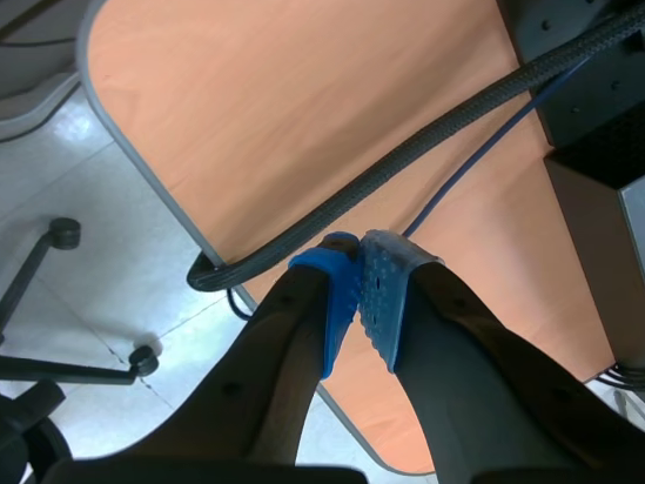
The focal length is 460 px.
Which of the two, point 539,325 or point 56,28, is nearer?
point 539,325

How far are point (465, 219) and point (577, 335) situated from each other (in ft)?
0.511

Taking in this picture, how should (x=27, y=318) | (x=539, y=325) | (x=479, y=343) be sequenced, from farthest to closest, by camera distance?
(x=27, y=318), (x=539, y=325), (x=479, y=343)

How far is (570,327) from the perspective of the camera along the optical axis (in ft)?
1.243

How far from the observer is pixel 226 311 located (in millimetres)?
1104

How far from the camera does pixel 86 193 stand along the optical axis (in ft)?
3.095

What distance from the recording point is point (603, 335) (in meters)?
0.388

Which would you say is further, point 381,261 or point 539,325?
point 539,325

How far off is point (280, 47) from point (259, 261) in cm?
13.0

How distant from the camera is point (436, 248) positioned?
1.091 ft

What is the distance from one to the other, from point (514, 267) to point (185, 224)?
0.240 metres

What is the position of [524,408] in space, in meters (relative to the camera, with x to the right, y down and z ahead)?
(0.028, 0.023, 0.064)

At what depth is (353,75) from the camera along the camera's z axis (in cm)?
27.9

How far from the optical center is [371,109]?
0.288 meters

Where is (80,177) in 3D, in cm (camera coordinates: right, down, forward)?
(-49.4, -13.1, 92.9)

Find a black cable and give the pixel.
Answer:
(420, 143)

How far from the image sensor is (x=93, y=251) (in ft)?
3.263

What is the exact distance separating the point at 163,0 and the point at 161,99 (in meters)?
0.053
